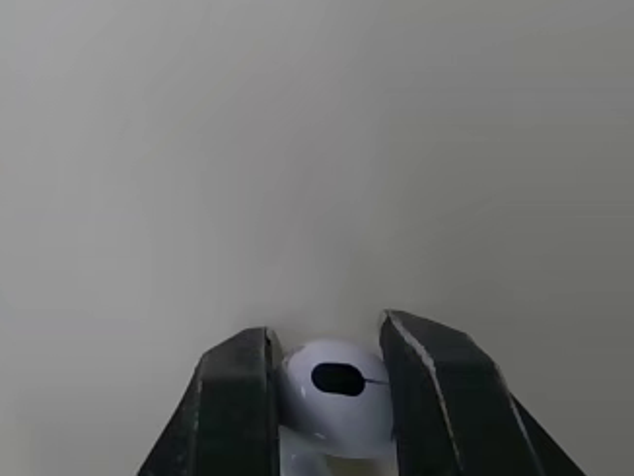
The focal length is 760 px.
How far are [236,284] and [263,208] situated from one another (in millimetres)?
11

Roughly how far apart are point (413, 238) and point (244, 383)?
0.123 feet

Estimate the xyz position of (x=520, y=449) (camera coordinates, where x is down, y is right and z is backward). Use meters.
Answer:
(0.019, 0.018, -0.070)

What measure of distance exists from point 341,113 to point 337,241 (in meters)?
0.017

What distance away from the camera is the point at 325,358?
0.091 meters

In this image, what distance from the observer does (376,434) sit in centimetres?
8.9

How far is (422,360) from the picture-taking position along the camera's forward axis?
82mm

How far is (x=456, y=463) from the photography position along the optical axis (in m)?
0.068

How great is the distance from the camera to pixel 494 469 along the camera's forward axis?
0.221 feet

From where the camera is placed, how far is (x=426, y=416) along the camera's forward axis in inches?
3.03

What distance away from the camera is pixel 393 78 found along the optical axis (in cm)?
10.3

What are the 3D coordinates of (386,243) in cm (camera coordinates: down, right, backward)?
(0.1, 0.9, -10.5)

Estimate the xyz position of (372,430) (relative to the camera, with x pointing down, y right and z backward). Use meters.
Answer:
(0.023, 0.006, -0.089)

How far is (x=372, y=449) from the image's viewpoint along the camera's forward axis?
0.294ft

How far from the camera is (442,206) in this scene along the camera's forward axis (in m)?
0.104

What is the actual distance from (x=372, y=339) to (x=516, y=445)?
0.124ft

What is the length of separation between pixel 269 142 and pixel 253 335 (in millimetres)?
28
